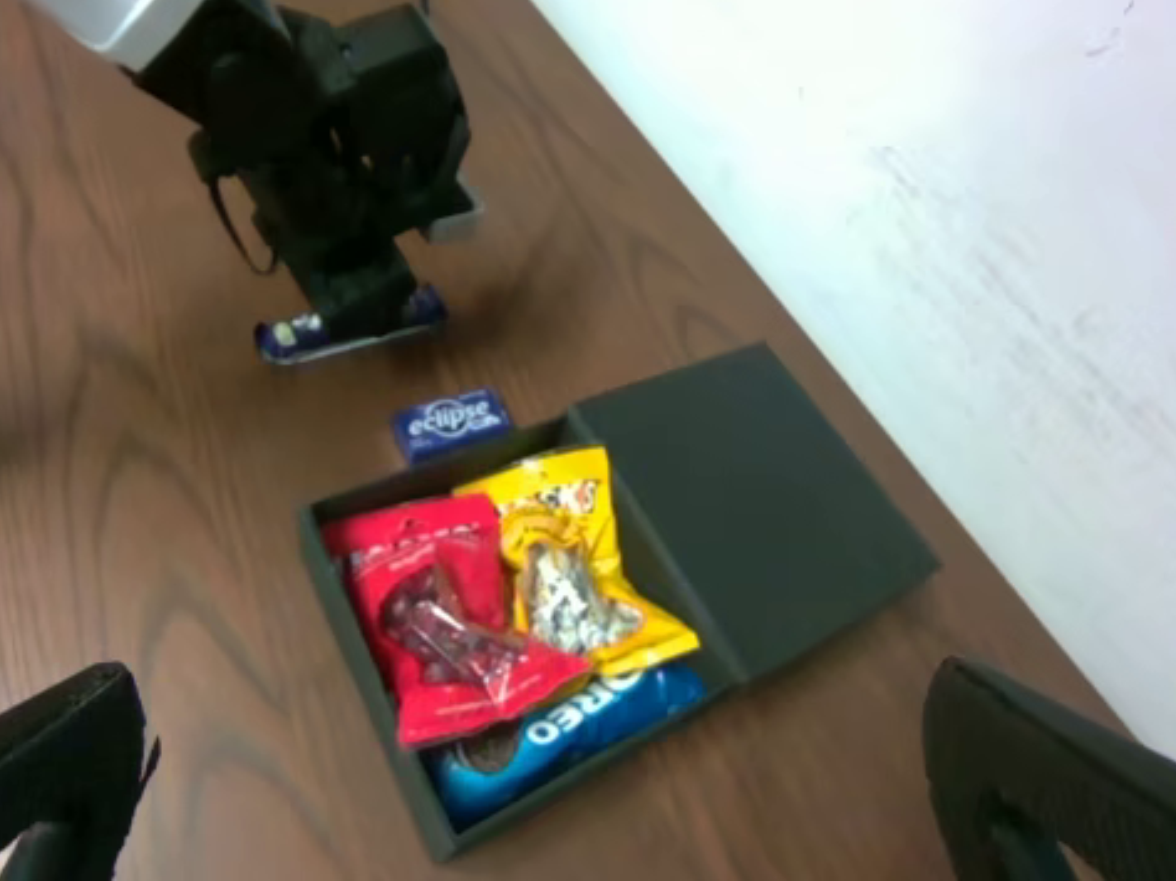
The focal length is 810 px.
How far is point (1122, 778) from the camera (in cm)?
6.5
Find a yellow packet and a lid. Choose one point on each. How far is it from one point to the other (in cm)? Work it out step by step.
Yellow packet: pixel (581, 609), depth ≈ 47.2 cm
Lid: pixel (795, 549), depth ≈ 50.5 cm
Difference in the image plane ≈ 14.0 cm
Depth difference = 50.5 - 47.2 = 3.3 cm
Distance = √(difference in the image plane² + depth difference²) = √(14.0² + 3.3²) = 14.4 cm
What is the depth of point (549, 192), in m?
0.773
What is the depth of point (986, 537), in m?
0.668
